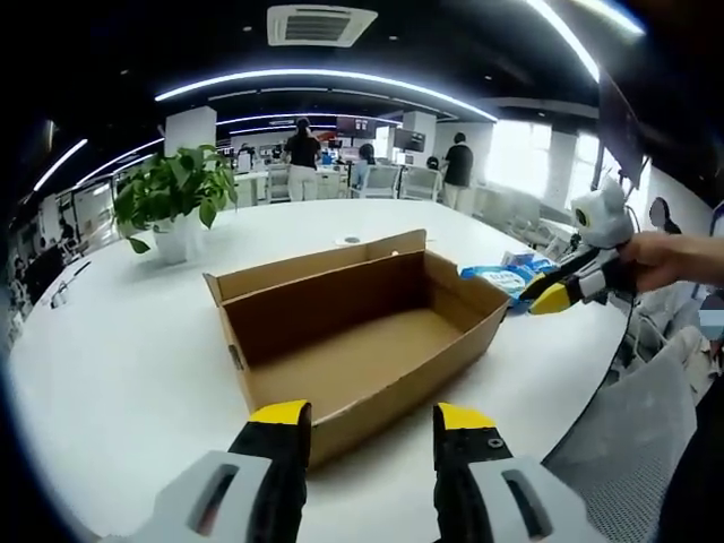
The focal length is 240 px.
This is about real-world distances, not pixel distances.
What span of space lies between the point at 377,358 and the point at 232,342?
6.75 inches

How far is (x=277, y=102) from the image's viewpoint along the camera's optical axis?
377.4cm

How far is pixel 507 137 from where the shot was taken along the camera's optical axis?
3.336 metres

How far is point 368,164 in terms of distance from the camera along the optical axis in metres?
2.456

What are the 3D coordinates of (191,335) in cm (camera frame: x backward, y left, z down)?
(-27.2, 26.6, 6.2)

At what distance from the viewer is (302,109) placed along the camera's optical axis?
4.261 meters

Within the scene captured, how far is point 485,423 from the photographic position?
7.8cm

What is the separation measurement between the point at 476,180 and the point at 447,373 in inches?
189.67

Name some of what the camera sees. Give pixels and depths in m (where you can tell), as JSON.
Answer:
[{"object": "blue soft pack", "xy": [505, 277], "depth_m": 0.425}, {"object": "shoe box", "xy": [360, 339], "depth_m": 0.306}, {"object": "potted plant", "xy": [172, 204]}, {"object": "white table", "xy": [113, 339]}]

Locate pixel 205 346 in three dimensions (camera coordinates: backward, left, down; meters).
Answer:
(-0.261, 0.228, 0.073)

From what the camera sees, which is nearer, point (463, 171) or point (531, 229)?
point (531, 229)

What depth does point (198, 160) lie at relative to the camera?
35.0 centimetres

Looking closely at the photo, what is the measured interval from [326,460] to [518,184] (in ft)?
15.737

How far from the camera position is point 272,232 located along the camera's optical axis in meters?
0.638

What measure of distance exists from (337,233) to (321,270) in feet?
0.837

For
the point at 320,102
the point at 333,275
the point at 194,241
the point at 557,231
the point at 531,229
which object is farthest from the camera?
the point at 320,102

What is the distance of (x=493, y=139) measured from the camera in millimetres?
3595

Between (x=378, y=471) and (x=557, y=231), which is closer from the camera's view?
(x=378, y=471)
